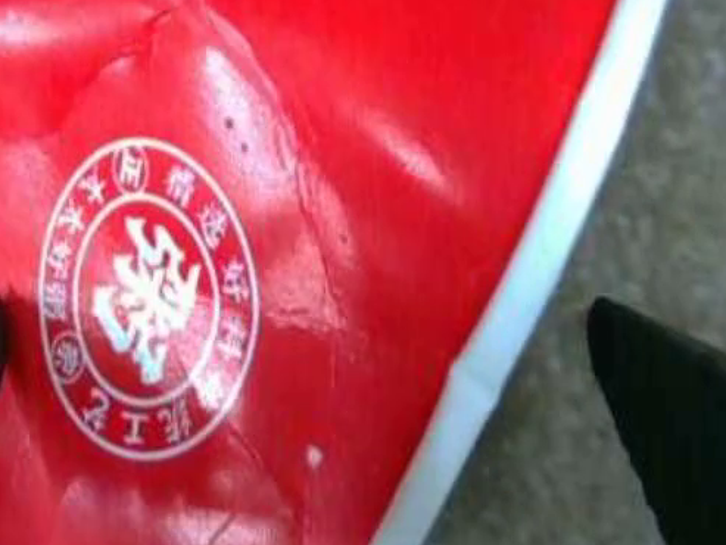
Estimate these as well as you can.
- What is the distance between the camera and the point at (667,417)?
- ~4 inches
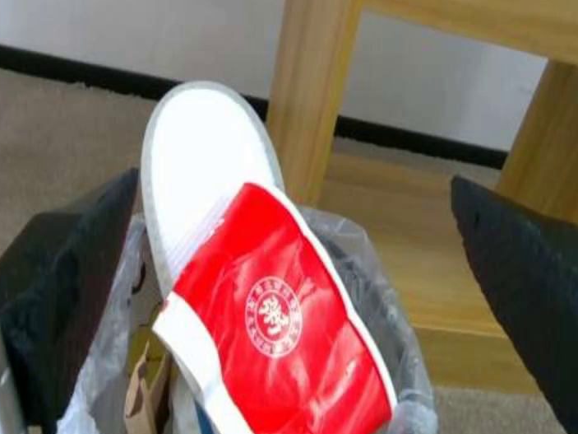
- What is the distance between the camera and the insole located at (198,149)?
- ~12 inches
